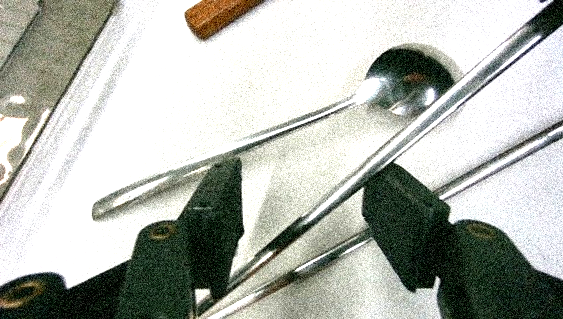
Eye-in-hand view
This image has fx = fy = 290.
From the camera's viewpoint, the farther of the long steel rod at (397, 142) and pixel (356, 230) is pixel (356, 230).
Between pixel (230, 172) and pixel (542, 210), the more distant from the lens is pixel (542, 210).
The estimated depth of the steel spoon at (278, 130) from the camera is 12.7 cm.
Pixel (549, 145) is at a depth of 11.8 cm.
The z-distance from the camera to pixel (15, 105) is 13.1 cm.
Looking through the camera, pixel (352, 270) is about 11.5 cm away.
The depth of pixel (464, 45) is 13.4 cm.
